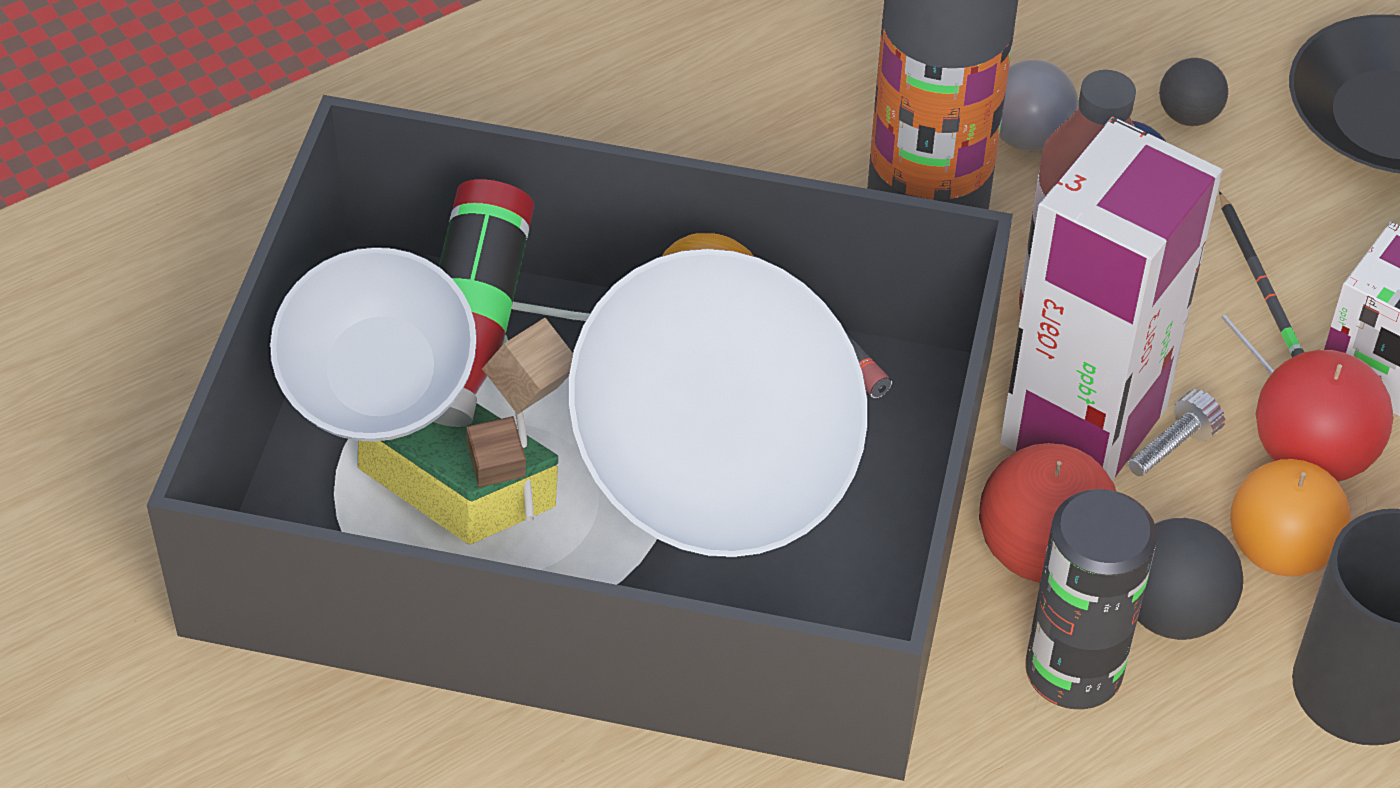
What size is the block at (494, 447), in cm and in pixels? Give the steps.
True size ≈ 3.2 cm
Edges: (488, 422), (503, 481)
Apparent size = √((503 - 488)² + (481 - 422)²) = 61 px
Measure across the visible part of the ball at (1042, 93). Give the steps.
True size ≈ 5.5 cm
Edges: (1034, 150), (1047, 61)
Apparent size = √((1047 - 1034)² + (150 - 61)²) = 90 px
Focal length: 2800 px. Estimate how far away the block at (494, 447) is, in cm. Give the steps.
Distance from the camera = focal length × true size / apparent size = 2800 × 3.2 / 61 = 146.9 cm
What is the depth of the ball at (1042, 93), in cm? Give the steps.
Distance from the camera = focal length × true size / apparent size = 2800 × 5.5 / 90 = 171.1 cm
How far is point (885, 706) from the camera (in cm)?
141.5
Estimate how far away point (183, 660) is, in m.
1.51
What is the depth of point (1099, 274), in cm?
145.5
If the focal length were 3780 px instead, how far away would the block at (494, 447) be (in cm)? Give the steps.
Distance from the camera = focal length × true size / apparent size = 3780 × 3.2 / 61 = 198.3 cm
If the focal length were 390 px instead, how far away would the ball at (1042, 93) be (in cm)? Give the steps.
Distance from the camera = focal length × true size / apparent size = 390 × 5.5 / 90 = 23.8 cm
